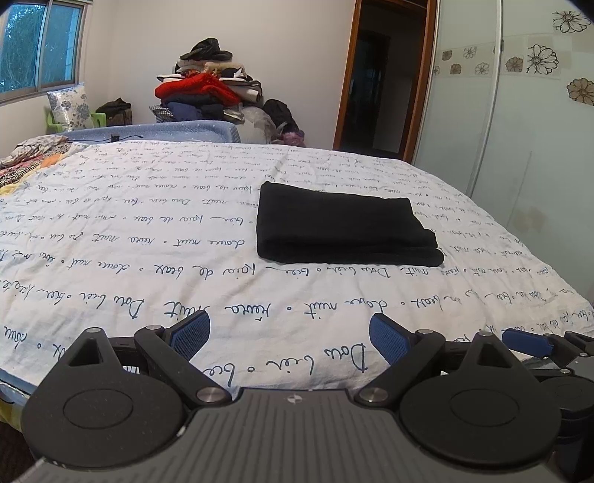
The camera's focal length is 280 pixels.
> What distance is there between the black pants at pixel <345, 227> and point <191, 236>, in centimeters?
21.6 cm.
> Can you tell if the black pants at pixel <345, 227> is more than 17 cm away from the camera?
Yes.
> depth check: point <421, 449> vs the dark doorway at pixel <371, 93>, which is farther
The dark doorway at pixel <371, 93>.
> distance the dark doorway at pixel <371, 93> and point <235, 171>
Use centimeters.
387.4 cm.
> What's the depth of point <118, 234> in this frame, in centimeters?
34.2 cm.
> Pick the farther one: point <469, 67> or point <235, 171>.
Point <469, 67>.
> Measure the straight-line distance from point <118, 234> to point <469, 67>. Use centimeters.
155.8 cm.
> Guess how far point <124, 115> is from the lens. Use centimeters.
231.7 cm.
